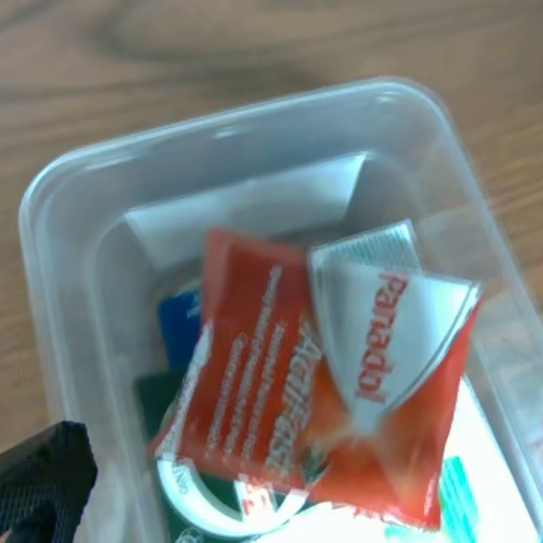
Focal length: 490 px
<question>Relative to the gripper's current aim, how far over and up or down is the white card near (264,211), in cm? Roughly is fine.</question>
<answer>2 cm left; 0 cm up.</answer>
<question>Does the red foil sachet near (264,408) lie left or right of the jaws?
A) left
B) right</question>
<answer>A</answer>
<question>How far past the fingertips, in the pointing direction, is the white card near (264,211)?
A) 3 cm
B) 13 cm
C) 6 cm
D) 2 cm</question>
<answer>B</answer>
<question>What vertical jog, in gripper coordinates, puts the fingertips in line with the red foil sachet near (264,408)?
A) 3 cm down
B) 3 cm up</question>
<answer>A</answer>
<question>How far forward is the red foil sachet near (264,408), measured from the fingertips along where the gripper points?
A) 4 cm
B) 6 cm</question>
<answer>A</answer>
